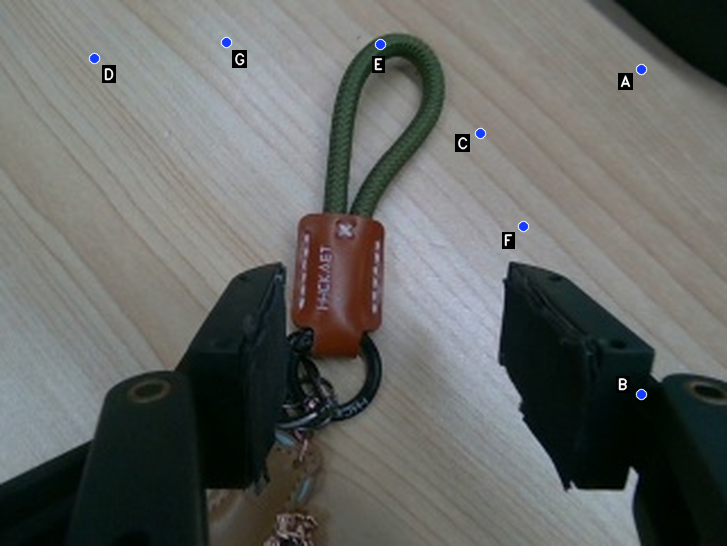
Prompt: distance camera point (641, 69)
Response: Around 0.170 metres

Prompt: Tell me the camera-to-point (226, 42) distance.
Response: Around 0.165 metres

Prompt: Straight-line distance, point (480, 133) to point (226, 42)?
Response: Around 0.090 metres

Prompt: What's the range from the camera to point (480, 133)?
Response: Around 0.162 metres

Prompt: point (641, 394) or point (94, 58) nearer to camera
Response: Point (641, 394)

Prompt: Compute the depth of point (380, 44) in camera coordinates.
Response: Around 0.156 metres

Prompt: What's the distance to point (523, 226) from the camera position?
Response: Around 0.156 metres

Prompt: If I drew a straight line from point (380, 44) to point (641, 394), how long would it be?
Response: Around 0.128 metres

